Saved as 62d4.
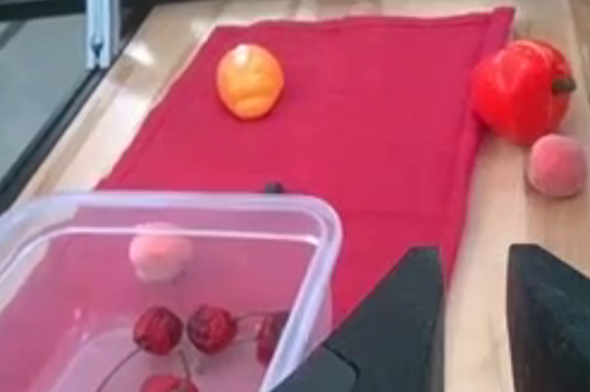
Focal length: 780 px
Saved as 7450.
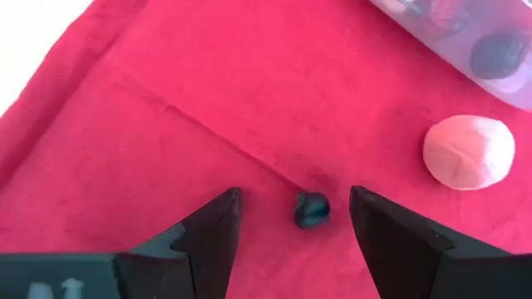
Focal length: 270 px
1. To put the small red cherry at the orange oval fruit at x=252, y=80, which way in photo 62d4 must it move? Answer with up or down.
Up.
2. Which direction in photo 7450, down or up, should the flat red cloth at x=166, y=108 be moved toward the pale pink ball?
Down.
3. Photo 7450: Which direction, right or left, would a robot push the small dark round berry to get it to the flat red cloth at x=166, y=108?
Left.
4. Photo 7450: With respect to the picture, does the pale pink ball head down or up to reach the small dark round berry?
Down.
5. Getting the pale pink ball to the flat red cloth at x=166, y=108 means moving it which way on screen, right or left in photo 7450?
Left.
